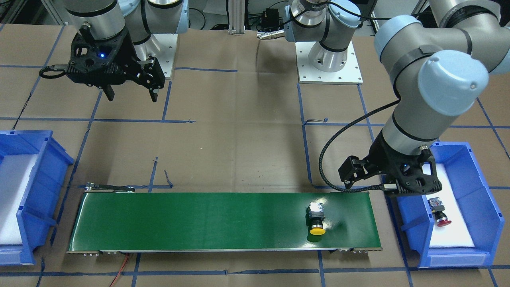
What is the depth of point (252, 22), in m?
2.241
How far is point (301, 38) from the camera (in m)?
0.961
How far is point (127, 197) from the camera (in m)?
0.748
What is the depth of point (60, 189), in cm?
81.6
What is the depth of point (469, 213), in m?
0.795
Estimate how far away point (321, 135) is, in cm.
96.0
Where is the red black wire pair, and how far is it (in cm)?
(127, 256), 73.5 cm
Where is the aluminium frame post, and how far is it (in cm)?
(236, 8), 108.7 cm
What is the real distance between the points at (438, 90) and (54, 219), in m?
0.935
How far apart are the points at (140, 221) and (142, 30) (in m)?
0.634
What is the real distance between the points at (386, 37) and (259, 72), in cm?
70.0
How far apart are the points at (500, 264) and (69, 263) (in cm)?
117.0
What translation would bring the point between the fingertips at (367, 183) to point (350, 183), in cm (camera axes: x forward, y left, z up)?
-3.6, 4.8, 0.7
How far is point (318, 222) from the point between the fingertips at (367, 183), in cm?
18.4
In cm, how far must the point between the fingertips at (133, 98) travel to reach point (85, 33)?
18.6
